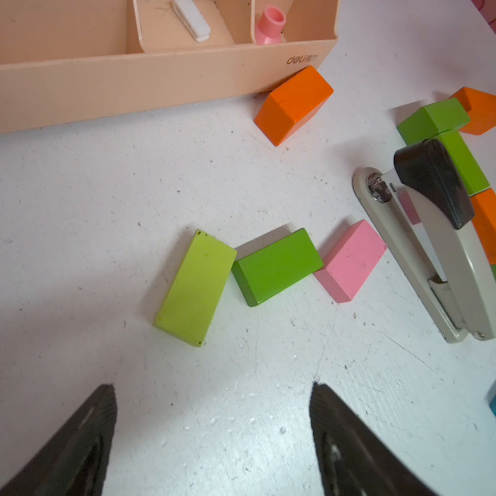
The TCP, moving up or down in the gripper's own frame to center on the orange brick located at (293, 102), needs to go 3.3 in up.
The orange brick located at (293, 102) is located 7.9 in from the end effector's fingertips.
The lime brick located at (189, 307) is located 2.6 in from the end effector's fingertips.
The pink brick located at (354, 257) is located 6.1 in from the end effector's fingertips.
